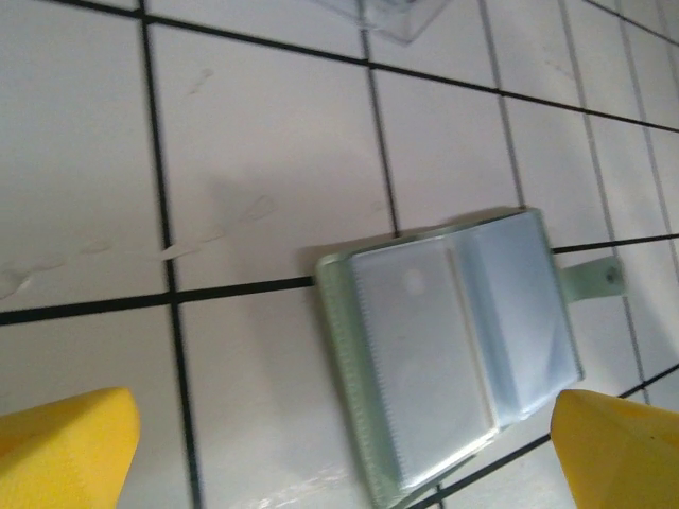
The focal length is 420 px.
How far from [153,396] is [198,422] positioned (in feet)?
0.06

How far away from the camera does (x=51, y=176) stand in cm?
12.5

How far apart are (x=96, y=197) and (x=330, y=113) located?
3.94 inches

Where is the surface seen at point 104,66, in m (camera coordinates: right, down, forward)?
(-0.077, -0.063, 0.138)

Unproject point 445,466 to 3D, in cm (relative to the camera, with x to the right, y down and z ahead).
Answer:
(4.4, 8.7, 17.2)

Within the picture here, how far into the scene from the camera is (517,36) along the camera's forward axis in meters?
0.27

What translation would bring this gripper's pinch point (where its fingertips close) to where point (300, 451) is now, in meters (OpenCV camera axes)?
(-0.015, 0.037, 0.058)

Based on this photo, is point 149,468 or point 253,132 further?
point 253,132

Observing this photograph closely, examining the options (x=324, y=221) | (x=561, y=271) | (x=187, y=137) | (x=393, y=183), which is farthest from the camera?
(x=561, y=271)

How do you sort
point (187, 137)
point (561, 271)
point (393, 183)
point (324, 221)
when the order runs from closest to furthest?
point (187, 137) < point (324, 221) < point (393, 183) < point (561, 271)

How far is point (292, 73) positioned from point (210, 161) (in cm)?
5.6

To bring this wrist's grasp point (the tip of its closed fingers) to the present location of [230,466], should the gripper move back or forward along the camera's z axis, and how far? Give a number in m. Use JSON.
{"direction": "forward", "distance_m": 0.045}

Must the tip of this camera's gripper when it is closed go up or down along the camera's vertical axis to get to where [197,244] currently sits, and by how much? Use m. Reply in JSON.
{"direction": "up", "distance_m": 0.038}

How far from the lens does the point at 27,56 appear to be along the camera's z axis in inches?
4.98

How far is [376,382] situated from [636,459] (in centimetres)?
10.1

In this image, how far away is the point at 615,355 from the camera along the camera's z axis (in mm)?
275

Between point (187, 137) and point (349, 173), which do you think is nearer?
point (187, 137)

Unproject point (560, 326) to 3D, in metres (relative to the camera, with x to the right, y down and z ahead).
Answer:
(0.122, 0.038, 0.228)

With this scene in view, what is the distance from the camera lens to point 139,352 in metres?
0.13

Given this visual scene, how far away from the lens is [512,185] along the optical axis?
0.24 meters

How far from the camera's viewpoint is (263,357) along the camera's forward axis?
0.15m

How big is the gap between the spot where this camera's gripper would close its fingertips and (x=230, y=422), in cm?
6.4

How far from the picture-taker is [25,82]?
0.12 m

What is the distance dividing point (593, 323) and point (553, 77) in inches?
6.69

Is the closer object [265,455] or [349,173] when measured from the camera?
[265,455]

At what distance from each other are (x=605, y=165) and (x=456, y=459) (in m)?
0.25

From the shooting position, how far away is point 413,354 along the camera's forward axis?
173 mm
